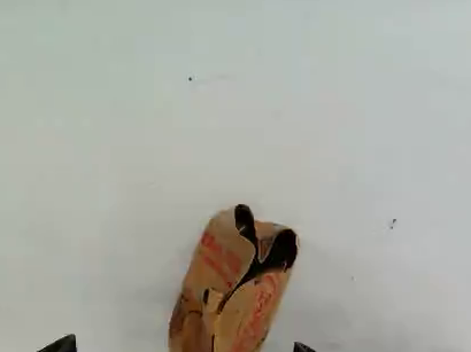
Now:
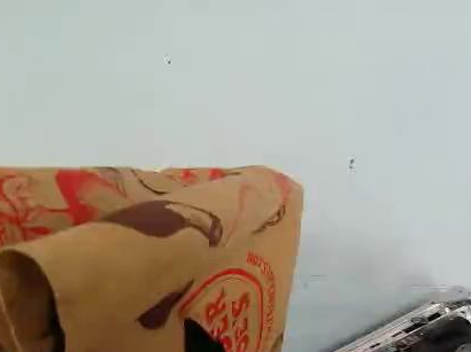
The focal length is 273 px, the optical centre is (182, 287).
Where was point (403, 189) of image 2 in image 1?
[448, 261]
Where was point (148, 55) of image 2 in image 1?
[167, 68]
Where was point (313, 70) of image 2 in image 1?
[361, 111]
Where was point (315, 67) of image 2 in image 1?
[365, 108]
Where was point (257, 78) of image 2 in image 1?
[295, 112]
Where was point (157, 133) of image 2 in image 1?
[169, 161]
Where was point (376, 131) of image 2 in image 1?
[426, 191]
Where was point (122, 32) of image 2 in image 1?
[138, 37]
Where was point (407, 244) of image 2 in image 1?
[443, 322]
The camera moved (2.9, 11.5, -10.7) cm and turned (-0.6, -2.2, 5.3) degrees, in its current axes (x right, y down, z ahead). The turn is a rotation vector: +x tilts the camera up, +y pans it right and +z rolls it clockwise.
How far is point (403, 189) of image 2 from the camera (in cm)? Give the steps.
In image 1: (448, 261)
Lens distortion: too large to triangulate
Depth by eye ~ 59.7 cm
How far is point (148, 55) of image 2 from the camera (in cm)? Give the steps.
In image 1: (167, 68)
Lens distortion: too large to triangulate
Depth by eye ~ 61.2 cm
